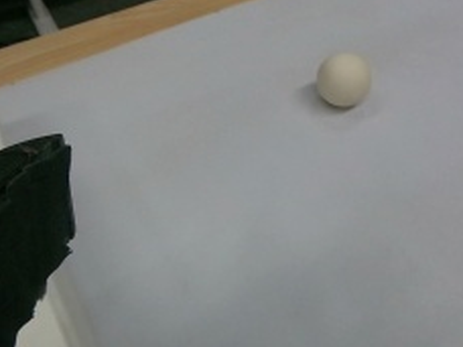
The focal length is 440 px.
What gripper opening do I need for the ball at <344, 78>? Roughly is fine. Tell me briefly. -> The ball at <344, 78> is roughly 0.04 metres across.
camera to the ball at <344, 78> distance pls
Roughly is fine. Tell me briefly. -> The camera is separated from the ball at <344, 78> by 0.31 metres.
